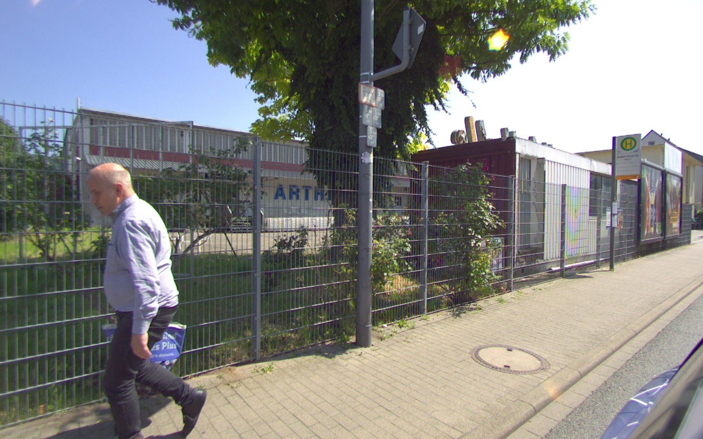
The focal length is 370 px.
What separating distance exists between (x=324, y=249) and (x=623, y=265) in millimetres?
10260

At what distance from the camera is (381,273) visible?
24.6 ft

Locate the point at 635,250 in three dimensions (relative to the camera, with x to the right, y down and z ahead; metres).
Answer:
(9.76, 1.03, 12.89)

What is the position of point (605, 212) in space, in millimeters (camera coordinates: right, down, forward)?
(6903, -194, 10158)

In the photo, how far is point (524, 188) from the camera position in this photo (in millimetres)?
8513

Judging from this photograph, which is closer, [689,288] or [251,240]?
[689,288]

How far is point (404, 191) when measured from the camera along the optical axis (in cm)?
470

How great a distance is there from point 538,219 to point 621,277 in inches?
82.5

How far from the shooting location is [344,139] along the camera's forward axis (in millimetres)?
7784

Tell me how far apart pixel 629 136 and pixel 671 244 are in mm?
9505

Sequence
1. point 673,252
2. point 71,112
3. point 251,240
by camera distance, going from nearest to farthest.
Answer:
point 71,112
point 673,252
point 251,240

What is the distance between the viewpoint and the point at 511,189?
679 centimetres

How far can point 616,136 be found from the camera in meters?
9.65

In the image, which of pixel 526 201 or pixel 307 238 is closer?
pixel 307 238

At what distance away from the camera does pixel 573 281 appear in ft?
26.0

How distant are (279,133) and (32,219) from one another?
6653mm

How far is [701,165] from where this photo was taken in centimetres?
4776

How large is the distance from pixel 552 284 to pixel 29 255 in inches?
522

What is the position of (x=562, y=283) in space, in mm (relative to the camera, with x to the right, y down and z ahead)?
(4282, 1249, 7586)

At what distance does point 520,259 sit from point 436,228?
11.9 feet

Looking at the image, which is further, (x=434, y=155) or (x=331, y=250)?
(x=434, y=155)

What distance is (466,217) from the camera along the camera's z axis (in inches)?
259

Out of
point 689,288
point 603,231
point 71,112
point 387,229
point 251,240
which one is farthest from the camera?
point 251,240
